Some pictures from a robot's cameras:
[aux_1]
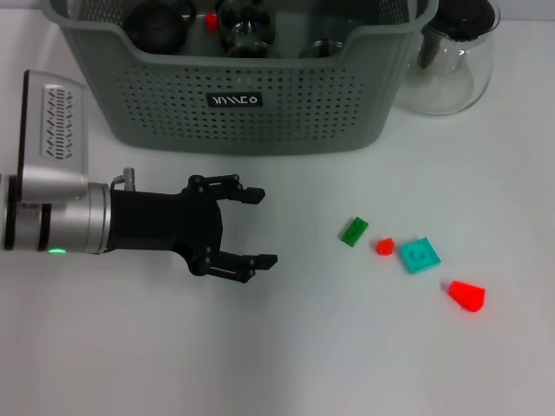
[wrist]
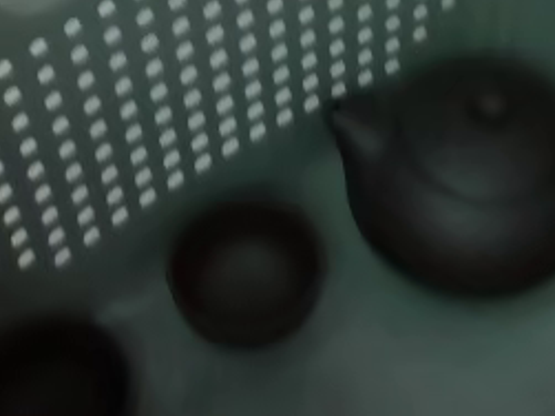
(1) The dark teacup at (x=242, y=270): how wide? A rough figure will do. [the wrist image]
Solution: 0.04 m
